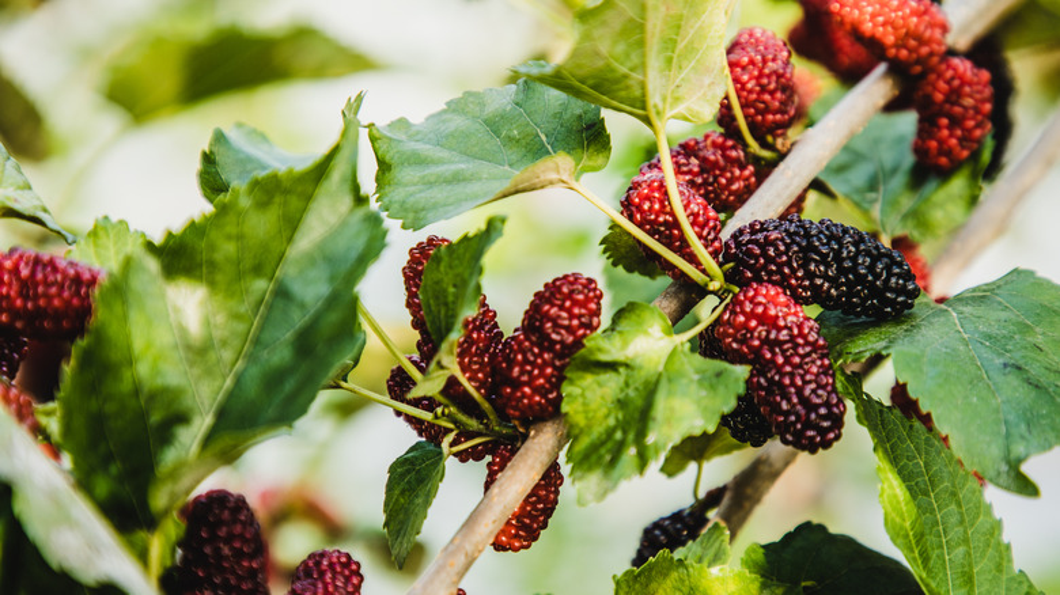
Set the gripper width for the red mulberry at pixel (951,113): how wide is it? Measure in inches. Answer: 0.5 inches
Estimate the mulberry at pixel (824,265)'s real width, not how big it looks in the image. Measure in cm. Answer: 1.1 centimetres wide.
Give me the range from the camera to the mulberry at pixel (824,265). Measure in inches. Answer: Approximately 6.7 inches.
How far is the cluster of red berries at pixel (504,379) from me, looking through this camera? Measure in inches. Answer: I'd estimate 6.4 inches.
